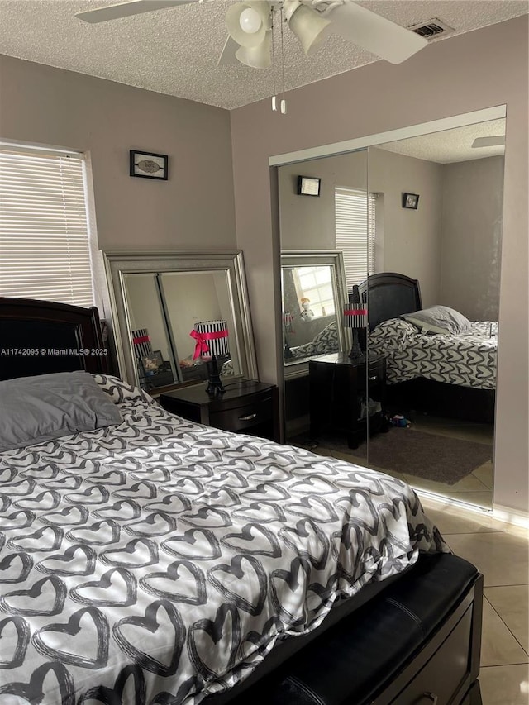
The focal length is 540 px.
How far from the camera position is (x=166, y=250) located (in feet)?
12.0

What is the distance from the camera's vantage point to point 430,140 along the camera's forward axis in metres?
3.04

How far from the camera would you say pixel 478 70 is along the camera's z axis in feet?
9.22

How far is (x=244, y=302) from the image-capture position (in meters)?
4.04

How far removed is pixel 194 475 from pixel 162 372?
1759 mm

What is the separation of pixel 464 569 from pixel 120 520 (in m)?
1.10

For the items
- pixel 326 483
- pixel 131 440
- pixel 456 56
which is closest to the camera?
pixel 326 483

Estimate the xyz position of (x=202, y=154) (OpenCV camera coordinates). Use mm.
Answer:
(-442, -1404, 3840)

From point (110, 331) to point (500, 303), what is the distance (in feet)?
7.46

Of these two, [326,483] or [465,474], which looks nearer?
[326,483]

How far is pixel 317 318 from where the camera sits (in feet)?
12.6

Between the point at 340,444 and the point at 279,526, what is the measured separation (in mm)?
2361

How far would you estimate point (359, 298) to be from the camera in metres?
3.53

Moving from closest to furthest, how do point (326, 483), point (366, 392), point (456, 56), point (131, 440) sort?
point (326, 483) < point (131, 440) < point (456, 56) < point (366, 392)

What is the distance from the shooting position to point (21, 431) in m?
2.37

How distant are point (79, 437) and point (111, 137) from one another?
6.35 ft

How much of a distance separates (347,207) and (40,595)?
9.57ft

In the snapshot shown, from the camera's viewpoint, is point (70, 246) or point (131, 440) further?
point (70, 246)

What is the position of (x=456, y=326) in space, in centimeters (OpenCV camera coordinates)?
(109, -15, 309)

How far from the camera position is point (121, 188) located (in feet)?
11.3

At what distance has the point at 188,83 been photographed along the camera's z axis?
3410 mm

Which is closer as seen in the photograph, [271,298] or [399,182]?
[399,182]

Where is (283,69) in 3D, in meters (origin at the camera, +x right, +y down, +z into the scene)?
(0.12, -1.69, 3.25)
